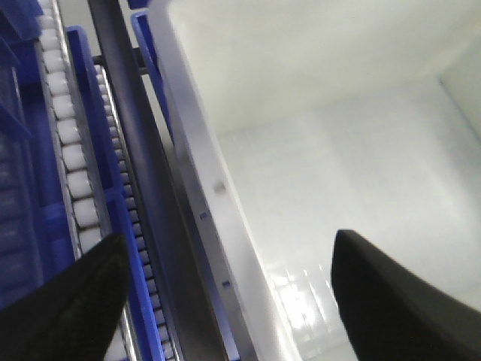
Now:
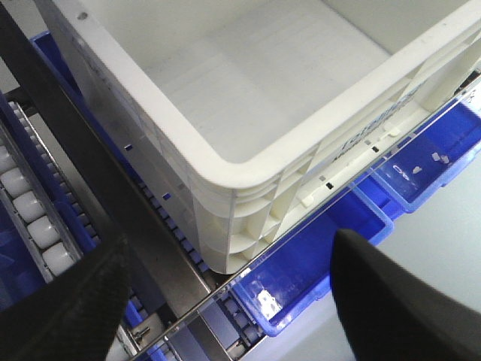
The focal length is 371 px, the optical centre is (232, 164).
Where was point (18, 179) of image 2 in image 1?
[91, 209]
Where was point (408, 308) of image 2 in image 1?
on the gripper
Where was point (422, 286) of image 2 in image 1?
on the gripper
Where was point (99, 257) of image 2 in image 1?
on the gripper
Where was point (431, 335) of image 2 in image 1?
on the gripper
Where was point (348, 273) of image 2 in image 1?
on the gripper
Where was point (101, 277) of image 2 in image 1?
on the gripper
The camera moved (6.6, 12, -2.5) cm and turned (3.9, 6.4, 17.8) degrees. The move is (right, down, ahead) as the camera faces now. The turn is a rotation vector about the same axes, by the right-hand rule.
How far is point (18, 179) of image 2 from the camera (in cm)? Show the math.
Same point in image 1: (91, 209)
Lens distortion: small
Corrected for the turn = (91, 209) rotated by (-3.9, -6.4, -17.8) degrees = (66, 288)
Disparity in y = 288 − 179 = 109 px
Pixels from centre = 288 − 164 = 124 px
Depth = (focal length × move down − pixels from centre × move ahead) ÷ disparity = (371 × 12 − 124 × (-2.5)) ÷ 109 = (4452 − (-310)) ÷ 109 = 4762 ÷ 109 = 43.7 cm
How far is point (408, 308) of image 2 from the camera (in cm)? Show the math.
Same point in image 1: it moves with the camera, so can't triangulate
Estimated depth ≈ 7.6 cm
